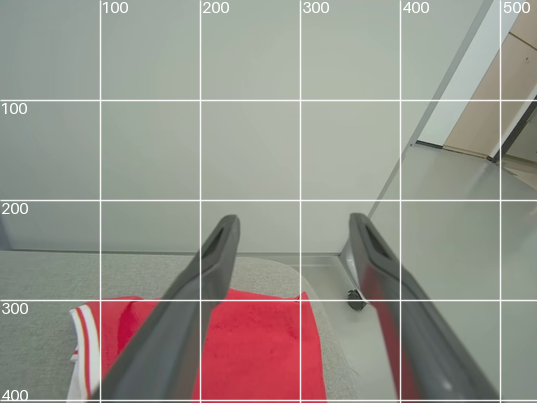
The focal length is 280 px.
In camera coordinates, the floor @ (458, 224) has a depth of 168 cm.
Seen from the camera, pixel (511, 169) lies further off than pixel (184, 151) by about 255 cm.
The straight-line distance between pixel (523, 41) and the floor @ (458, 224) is 227 cm.
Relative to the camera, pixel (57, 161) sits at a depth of 58 cm.
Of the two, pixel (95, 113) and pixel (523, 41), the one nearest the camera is pixel (95, 113).
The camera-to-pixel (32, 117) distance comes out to 52 cm.
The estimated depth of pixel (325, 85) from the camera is 61 cm.
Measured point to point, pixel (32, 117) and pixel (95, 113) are 11 cm apart.
